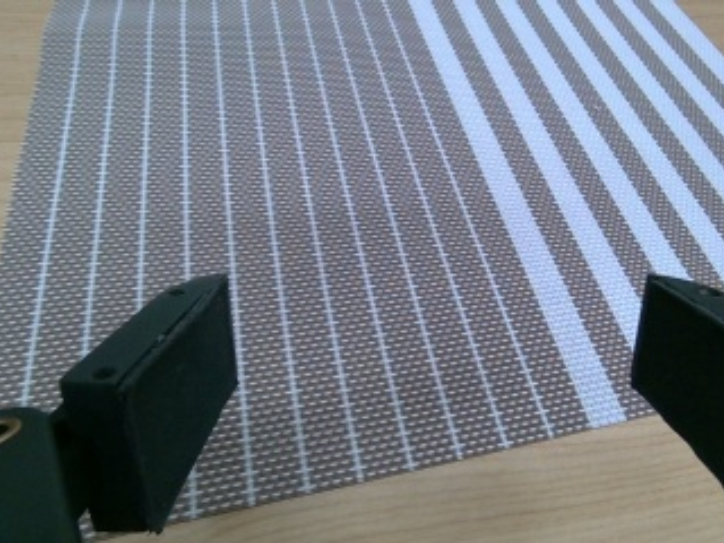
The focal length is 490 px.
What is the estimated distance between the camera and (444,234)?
0.160 meters

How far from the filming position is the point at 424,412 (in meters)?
0.128

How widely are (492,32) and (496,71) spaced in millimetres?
29

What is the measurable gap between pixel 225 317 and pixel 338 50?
0.505ft

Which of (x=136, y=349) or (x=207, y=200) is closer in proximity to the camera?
(x=136, y=349)

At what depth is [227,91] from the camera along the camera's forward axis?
0.189 m

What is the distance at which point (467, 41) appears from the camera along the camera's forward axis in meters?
0.218

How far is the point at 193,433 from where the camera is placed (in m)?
0.079

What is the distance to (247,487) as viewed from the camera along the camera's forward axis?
0.383 ft

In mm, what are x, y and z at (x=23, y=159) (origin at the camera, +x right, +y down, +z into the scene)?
(-109, -36, 164)

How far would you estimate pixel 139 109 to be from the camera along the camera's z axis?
0.180 meters

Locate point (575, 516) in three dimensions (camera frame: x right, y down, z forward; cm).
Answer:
(5.2, 6.0, 11.6)

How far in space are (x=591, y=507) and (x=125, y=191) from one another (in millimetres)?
162

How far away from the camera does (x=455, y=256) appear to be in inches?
6.13

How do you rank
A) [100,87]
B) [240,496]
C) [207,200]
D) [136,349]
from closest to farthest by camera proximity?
[136,349] < [240,496] < [207,200] < [100,87]

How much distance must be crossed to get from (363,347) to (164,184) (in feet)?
0.280

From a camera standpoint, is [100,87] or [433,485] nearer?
[433,485]

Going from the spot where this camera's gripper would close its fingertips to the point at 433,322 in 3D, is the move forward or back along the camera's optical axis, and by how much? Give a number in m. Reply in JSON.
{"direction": "forward", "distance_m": 0.030}

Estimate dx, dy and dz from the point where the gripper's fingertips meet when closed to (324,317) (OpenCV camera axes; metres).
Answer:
(-0.027, 0.006, 0.029)

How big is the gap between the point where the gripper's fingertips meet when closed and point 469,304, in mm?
38

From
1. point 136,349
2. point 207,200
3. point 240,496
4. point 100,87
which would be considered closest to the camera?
point 136,349

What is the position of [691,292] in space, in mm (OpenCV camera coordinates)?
(55, 4, 79)

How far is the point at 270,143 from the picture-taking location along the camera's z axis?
0.577 feet

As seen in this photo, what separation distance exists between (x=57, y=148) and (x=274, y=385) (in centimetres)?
11.2

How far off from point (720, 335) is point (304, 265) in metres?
0.108

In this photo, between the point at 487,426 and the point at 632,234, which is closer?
the point at 487,426

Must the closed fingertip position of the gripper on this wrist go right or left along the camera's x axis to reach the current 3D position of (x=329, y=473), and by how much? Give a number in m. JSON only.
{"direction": "left", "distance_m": 0.024}
